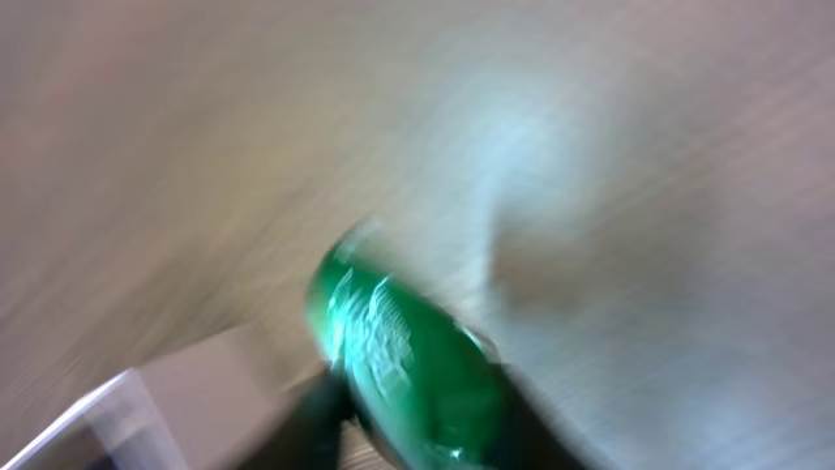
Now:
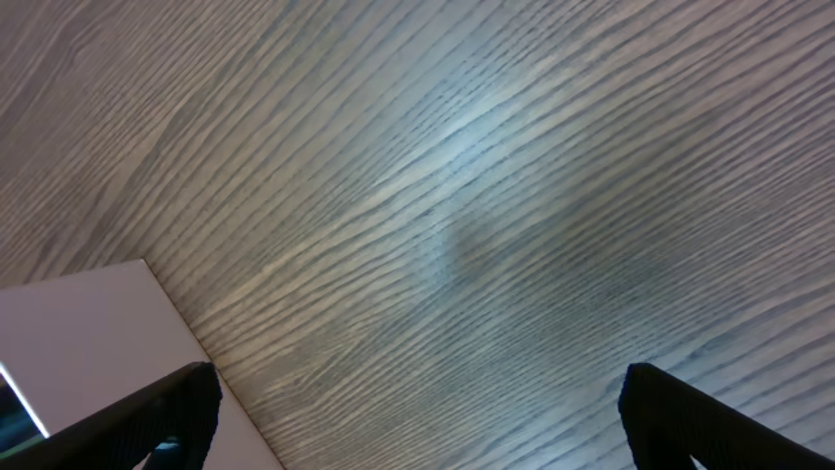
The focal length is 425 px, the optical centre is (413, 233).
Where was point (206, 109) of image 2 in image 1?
[299, 190]
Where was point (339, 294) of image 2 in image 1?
hidden
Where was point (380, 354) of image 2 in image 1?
hidden
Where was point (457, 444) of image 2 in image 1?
out of view
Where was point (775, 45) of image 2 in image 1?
out of view
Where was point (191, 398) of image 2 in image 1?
on the gripper
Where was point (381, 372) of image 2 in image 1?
hidden
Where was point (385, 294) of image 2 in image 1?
hidden
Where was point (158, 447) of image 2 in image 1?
on the gripper
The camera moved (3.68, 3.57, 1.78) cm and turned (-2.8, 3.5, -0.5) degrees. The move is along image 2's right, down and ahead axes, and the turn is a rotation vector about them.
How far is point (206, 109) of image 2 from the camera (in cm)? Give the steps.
Same point in image 1: (299, 190)
Lens distortion: small
With the camera's turn undone = (299, 190) rotated by (2.8, -3.5, 0.5) degrees = (270, 167)
Disparity in x = 270 - 206 = 64 px
Pixels from centre = 270 - 413 = -143 px
Depth = (focal length × move right - pixels from centre × move ahead) / disparity = (425 × 3.68 - (-143) × 1.78) / 64 = (1564 - (-254.54)) / 64 = 1818.54 / 64 = 28.4 cm
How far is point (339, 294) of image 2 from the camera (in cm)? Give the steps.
Same point in image 1: hidden, so can't triangulate
Depth ≈ 26.7 cm
